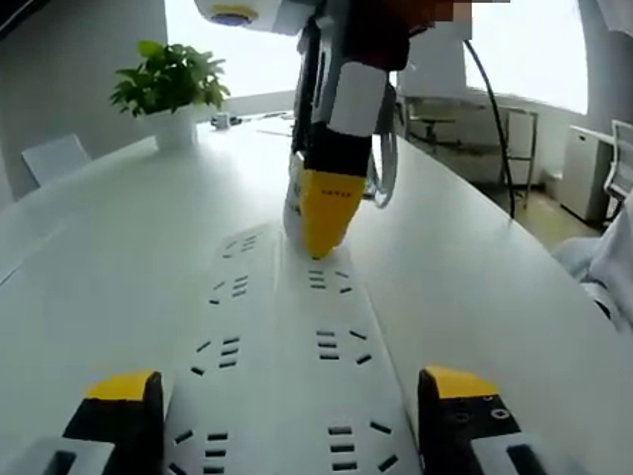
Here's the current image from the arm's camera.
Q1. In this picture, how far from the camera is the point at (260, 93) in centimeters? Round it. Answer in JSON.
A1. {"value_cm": 210}

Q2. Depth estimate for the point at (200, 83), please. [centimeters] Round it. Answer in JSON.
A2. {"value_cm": 70}

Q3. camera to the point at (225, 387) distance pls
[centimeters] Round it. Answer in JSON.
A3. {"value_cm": 10}

